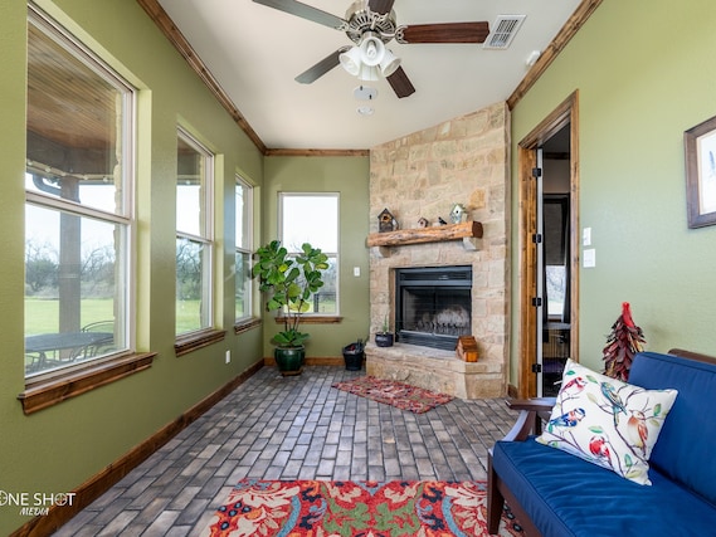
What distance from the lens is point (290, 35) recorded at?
2618 millimetres

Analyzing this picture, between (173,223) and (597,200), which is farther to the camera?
(173,223)

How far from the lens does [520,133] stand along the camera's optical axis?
11.0 feet

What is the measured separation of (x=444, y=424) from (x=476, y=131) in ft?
9.53

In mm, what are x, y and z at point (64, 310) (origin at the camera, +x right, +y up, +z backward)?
(-1517, -215, -1956)

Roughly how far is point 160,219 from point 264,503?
1.93 m

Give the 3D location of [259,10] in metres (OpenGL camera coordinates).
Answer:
(-0.63, 1.67, -2.38)

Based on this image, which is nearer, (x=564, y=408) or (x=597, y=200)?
(x=564, y=408)

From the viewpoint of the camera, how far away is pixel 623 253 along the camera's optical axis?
6.51ft

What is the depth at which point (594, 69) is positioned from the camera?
2.23 m

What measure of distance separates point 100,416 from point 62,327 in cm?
52

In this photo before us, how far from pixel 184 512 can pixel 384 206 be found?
368 centimetres

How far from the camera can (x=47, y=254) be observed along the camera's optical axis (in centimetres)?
185

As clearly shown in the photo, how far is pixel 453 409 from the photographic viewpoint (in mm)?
3202

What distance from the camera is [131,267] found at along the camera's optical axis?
241cm

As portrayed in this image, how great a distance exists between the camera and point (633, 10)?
1.87 meters

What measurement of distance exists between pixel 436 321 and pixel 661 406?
302 cm

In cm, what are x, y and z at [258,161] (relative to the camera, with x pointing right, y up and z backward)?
(-130, 142, -486)

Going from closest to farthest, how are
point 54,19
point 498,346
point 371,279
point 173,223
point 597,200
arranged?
point 54,19 → point 597,200 → point 173,223 → point 498,346 → point 371,279

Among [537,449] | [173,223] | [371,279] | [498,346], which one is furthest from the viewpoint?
[371,279]

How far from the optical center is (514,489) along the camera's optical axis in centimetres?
140

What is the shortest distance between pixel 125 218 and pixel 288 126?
2416 mm

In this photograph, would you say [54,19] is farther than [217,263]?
No
